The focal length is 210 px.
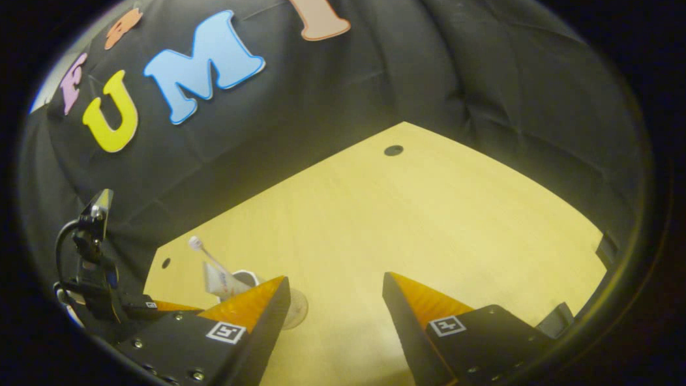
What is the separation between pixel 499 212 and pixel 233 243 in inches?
22.76

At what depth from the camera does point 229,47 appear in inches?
14.73

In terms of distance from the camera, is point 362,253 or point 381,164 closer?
point 362,253

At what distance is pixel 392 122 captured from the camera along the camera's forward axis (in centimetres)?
64.3

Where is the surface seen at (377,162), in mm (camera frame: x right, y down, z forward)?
(89, -88, 522)

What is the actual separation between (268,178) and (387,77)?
520 mm

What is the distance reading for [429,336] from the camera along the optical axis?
6.8 cm

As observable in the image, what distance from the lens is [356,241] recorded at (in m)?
0.357

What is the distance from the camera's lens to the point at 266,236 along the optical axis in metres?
0.447

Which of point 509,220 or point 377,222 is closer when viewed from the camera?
point 509,220

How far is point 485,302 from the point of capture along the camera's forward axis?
0.189 meters

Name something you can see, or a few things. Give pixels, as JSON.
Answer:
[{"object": "cup", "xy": [249, 276]}]

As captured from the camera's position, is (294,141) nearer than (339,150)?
Yes

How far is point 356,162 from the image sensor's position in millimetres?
558

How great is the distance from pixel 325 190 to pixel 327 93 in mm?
318

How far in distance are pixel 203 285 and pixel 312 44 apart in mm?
763

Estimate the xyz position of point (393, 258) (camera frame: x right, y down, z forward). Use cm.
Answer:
(7.9, 11.5, 30.5)

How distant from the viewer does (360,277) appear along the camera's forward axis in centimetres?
29.9
